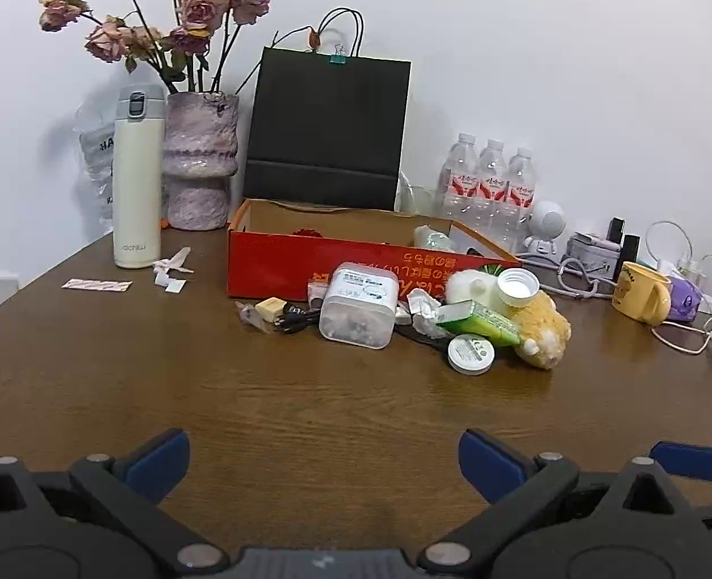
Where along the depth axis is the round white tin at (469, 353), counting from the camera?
~35.2 cm

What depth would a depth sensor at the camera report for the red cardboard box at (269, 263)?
~42.3 cm

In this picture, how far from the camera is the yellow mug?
~57.0 cm

